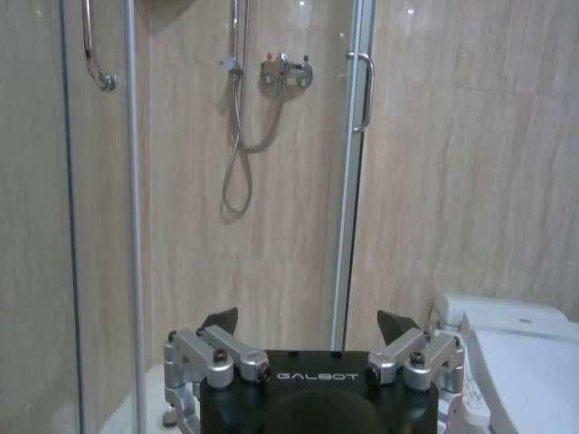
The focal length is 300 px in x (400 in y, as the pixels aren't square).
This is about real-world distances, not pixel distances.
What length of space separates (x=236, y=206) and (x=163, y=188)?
0.320 meters

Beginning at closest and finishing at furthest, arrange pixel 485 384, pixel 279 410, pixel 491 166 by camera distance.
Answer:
pixel 279 410
pixel 485 384
pixel 491 166

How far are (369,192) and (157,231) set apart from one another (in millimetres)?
910

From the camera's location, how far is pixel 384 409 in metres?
0.127

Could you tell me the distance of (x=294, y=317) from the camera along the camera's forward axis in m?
1.286

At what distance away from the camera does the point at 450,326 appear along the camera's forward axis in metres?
1.028

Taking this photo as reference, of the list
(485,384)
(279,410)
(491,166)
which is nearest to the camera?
(279,410)

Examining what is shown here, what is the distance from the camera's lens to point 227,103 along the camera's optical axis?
47.66 inches

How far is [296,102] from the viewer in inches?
47.09

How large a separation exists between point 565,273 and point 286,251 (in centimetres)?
113.1

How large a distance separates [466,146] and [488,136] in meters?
0.086

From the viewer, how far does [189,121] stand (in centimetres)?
122.7

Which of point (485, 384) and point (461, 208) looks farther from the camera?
point (461, 208)

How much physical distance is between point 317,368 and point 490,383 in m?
0.918

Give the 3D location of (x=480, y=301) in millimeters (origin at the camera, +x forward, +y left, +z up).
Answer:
(1123, -705, -236)

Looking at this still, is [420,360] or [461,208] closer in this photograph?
[420,360]

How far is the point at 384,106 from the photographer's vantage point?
1.175 meters

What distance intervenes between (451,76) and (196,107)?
101.6cm

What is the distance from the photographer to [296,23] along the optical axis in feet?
3.829

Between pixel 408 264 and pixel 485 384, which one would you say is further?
pixel 408 264

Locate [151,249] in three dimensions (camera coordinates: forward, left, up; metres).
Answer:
(1.288, 0.626, -0.099)

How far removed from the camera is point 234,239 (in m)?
1.265

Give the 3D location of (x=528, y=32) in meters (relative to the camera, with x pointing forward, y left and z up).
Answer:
(1.102, -0.866, 0.519)
